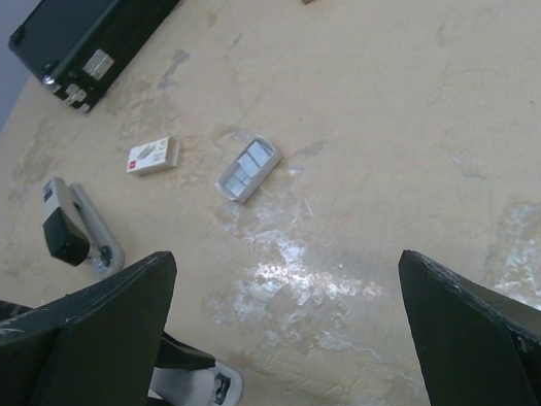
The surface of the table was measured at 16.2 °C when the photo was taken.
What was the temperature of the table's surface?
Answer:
16.2 °C
What's the length of the vector from the surface at (59, 402) to the surface at (100, 290)? Give it in centimeters. Leave out the unit.
Answer:
3.3
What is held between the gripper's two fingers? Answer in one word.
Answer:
Nothing
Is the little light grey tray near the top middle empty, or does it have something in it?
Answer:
It has pale pieces in it.
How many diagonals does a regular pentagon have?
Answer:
Five diagonals
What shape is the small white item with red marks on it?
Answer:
It is a small rectangular box.
What is the distance between the camera and the staples at (249, 169)? Give it in centimeters. Leave out the unit.
Answer:
35.3
